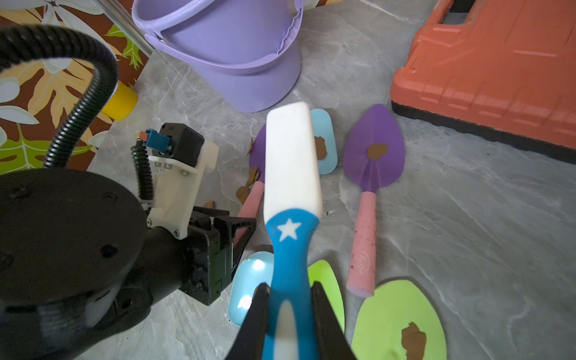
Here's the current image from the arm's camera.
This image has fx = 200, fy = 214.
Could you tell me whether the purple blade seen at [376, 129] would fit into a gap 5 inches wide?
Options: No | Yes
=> Yes
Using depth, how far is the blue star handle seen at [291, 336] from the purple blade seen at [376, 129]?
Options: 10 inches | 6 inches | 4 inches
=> 10 inches
